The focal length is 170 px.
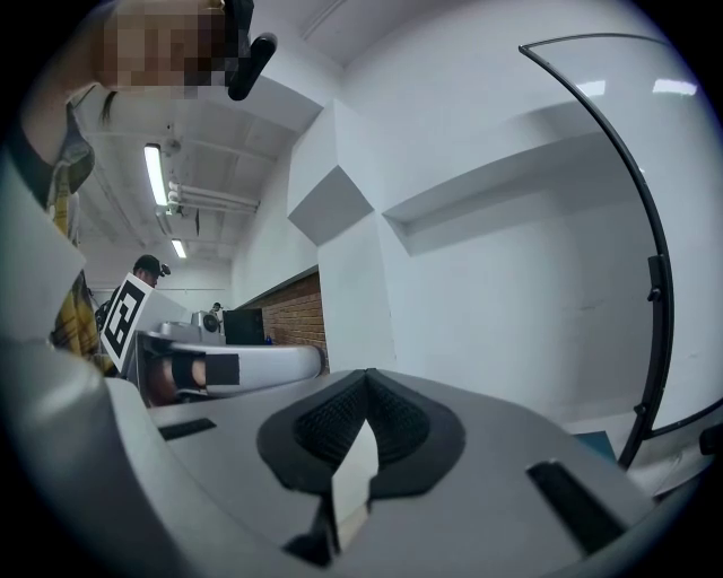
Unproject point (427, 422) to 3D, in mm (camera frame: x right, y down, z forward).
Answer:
(25, 54, 54)

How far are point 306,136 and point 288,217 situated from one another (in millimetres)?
433

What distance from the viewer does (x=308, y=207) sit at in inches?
24.67

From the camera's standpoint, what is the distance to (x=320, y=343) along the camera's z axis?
1139 mm

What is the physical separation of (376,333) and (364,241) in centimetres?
32.3

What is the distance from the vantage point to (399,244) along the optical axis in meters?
0.625

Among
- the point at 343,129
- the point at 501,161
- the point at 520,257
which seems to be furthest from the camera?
the point at 343,129

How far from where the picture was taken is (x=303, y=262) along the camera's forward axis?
3.329 feet

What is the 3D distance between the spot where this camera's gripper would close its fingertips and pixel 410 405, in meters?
0.049

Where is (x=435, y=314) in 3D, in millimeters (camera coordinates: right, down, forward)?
(266, 107, 598)

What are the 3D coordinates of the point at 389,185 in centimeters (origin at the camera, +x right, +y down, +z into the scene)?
(9.0, -35.3, 54.9)

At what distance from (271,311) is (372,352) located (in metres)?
1.645

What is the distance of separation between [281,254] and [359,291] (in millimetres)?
949

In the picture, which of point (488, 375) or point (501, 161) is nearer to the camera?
point (501, 161)

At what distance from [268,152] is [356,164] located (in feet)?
5.892

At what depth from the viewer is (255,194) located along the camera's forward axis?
2029 mm

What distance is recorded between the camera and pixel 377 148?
0.582m

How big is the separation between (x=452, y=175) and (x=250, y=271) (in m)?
2.378

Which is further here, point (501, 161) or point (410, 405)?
point (501, 161)

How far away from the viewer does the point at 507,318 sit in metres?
0.430

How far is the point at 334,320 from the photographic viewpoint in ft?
2.252

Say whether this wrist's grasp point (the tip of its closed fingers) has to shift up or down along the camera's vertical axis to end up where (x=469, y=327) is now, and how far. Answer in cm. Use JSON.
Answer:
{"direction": "down", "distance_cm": 9.1}

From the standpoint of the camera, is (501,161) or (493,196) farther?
(493,196)

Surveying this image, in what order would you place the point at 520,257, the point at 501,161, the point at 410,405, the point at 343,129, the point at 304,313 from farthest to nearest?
the point at 304,313
the point at 343,129
the point at 520,257
the point at 501,161
the point at 410,405

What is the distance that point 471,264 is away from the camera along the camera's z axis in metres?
0.510

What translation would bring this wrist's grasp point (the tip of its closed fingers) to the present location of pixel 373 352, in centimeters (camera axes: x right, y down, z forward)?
(4.0, 17.7, 45.2)

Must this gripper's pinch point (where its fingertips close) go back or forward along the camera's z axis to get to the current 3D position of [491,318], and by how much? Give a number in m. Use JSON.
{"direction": "forward", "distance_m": 0.358}
